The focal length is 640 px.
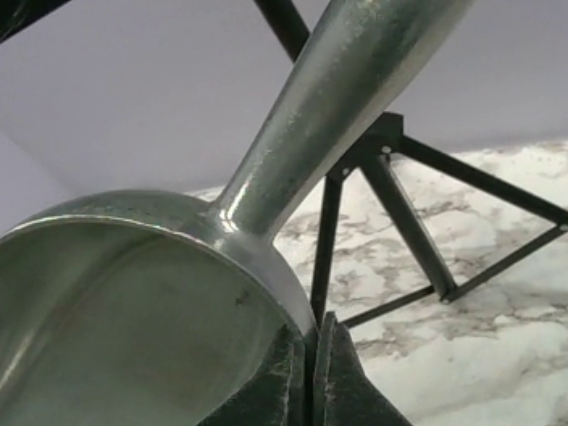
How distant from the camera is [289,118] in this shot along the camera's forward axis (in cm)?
11.7

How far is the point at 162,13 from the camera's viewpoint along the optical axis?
0.680 m

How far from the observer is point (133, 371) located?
0.166 meters

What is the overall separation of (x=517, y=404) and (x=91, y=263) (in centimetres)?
45.6

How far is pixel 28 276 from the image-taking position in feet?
0.473

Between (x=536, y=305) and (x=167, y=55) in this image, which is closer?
(x=536, y=305)

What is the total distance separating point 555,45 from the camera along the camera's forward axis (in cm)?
57.7

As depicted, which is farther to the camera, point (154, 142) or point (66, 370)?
point (154, 142)

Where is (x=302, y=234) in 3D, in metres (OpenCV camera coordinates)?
(0.023, 0.026, 0.755)

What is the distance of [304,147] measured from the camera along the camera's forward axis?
0.118m

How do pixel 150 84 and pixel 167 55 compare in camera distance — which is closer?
pixel 167 55

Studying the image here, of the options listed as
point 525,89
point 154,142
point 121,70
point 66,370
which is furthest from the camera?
point 154,142

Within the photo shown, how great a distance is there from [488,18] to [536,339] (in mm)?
293

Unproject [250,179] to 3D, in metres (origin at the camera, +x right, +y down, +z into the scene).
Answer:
(-0.006, -0.006, 0.123)

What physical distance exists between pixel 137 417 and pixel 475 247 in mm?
510

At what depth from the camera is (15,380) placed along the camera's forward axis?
0.160 metres

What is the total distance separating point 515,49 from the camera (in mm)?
593

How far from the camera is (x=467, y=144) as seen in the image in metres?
0.709

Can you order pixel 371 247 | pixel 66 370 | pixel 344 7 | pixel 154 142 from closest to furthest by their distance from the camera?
pixel 344 7, pixel 66 370, pixel 371 247, pixel 154 142

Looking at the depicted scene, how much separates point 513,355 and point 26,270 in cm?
48.3

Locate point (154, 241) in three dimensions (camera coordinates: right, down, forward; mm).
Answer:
(-29, 7, 146)

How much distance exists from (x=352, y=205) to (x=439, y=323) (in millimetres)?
203

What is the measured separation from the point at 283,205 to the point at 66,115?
0.798 meters
